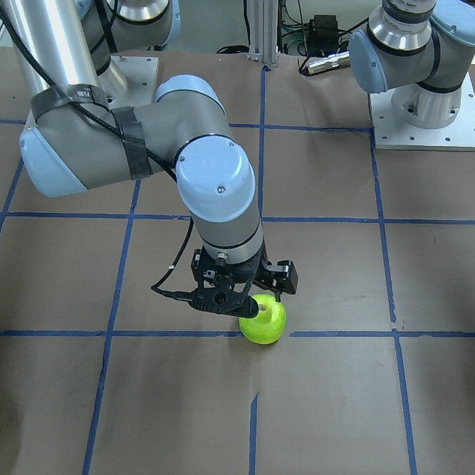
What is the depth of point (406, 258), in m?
0.943
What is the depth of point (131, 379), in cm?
80.3
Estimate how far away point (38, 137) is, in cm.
51.8
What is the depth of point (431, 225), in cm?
98.5
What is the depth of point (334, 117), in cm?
110.6
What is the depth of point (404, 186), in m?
1.033
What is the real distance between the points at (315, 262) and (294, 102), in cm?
42.4
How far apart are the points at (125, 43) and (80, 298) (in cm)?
49.6
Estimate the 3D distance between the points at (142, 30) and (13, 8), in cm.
44.7
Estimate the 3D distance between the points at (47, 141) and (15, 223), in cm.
51.0
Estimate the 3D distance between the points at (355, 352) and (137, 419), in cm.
36.6
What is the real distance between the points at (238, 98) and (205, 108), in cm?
61.1
